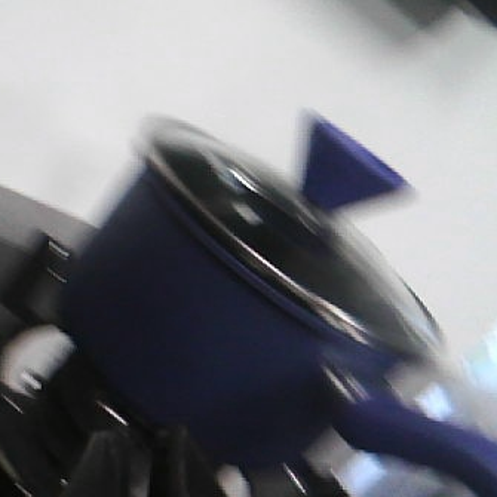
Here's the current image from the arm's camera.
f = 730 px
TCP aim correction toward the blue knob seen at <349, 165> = Right by 0.09 metres; up by 0.01 metres.
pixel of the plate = Not visible.
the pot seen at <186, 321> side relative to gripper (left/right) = Right.
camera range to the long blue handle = 0.23 metres.
